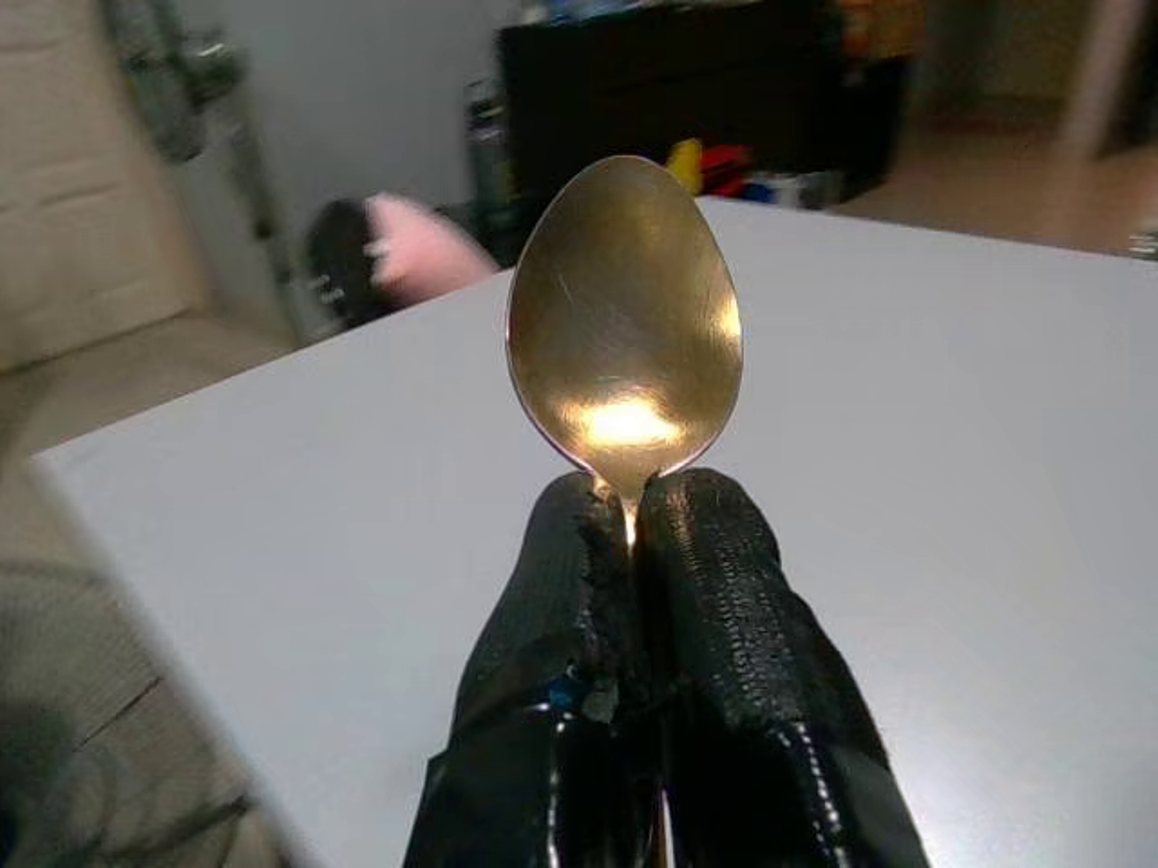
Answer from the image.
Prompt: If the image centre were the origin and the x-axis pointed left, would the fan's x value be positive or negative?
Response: positive

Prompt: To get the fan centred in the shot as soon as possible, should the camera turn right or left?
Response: left

